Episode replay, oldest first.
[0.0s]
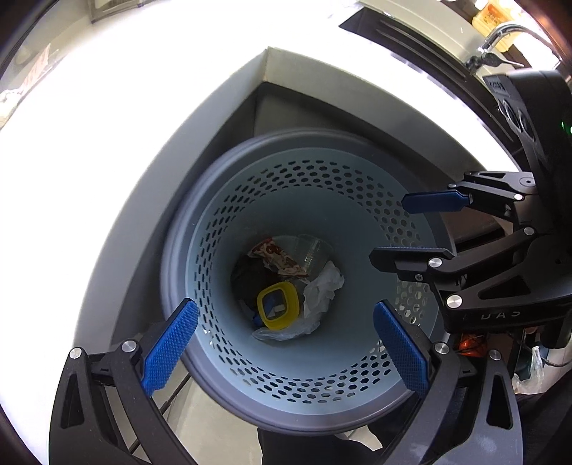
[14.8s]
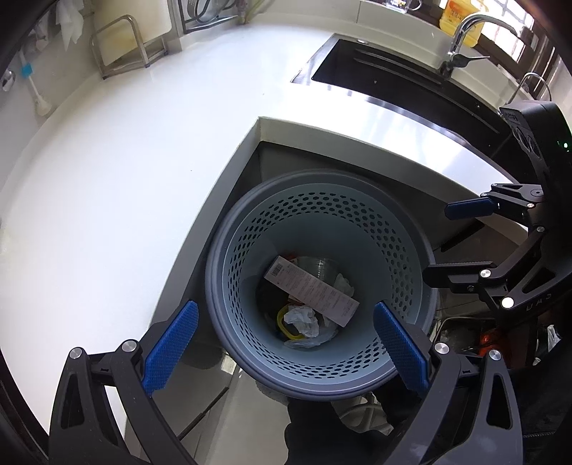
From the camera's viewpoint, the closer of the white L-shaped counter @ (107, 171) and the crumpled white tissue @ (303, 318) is the white L-shaped counter.
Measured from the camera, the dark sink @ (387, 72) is 433 mm away.
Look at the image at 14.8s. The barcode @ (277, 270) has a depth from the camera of 421 mm.
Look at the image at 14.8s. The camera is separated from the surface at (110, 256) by 142 mm.
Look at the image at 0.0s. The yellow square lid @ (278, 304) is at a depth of 339 mm.
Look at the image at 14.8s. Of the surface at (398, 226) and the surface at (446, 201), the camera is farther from the surface at (398, 226).
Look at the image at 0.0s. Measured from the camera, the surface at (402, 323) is 83 mm away.
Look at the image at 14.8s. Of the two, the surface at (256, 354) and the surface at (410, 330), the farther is the surface at (256, 354).
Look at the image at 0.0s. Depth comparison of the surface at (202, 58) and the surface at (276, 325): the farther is the surface at (276, 325).
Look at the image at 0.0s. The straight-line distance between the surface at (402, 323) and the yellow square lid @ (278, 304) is 272 mm.
